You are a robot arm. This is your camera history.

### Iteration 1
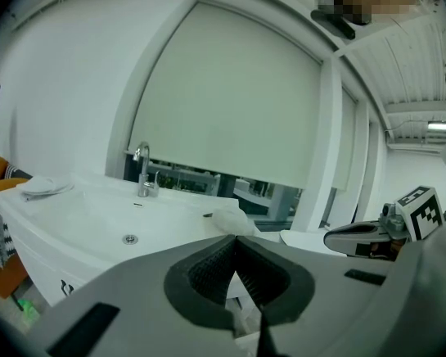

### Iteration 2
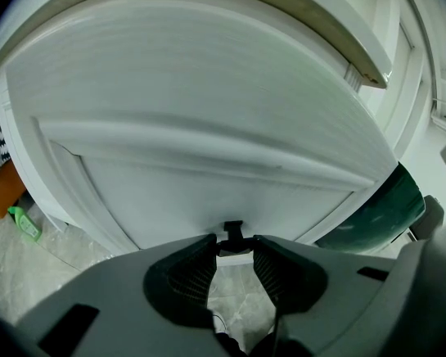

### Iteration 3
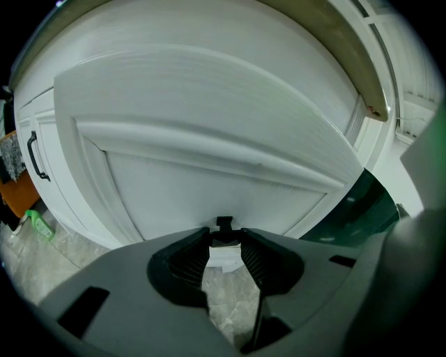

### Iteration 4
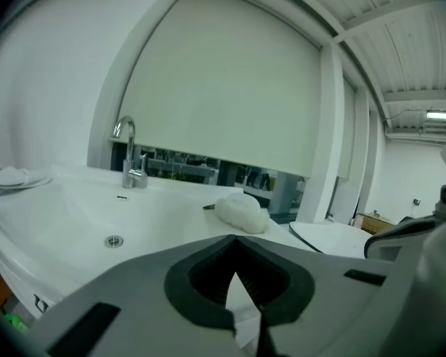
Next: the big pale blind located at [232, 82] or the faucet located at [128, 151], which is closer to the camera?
The faucet

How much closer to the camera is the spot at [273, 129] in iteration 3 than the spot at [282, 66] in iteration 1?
78.9 cm

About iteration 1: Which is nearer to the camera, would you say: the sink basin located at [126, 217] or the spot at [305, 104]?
The sink basin located at [126, 217]

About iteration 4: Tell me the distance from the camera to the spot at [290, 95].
Approximately 86.0 cm

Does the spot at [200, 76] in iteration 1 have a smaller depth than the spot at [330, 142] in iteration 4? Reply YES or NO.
YES

